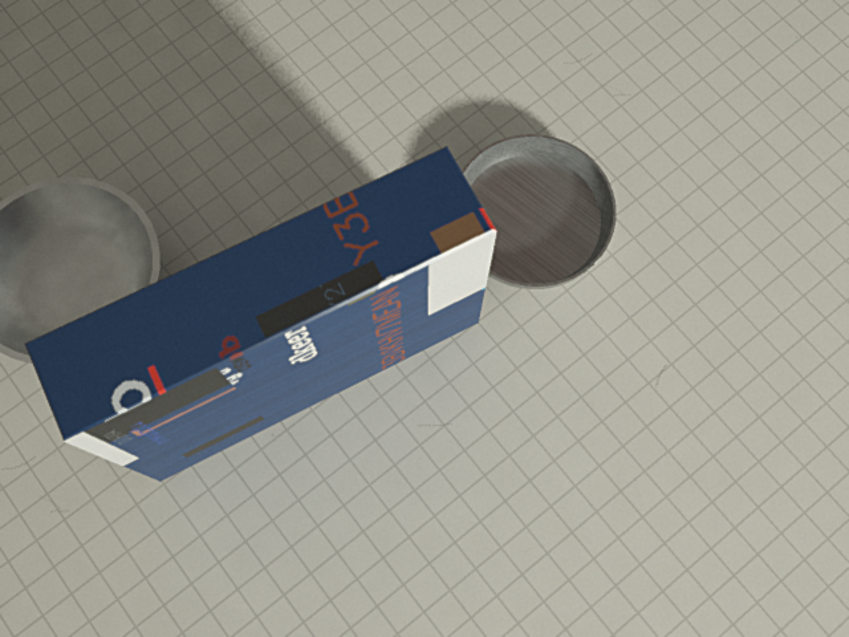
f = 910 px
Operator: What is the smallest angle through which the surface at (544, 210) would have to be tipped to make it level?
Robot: Approx. 0 deg
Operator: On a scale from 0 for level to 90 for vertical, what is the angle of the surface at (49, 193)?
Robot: Approx. 58 deg
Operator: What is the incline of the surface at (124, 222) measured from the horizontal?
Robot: Approx. 48 deg
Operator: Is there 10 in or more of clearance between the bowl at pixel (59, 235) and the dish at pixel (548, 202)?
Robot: No
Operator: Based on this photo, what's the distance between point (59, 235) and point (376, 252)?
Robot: Approx. 7 in
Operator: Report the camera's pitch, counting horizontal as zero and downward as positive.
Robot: Approx. 73 deg
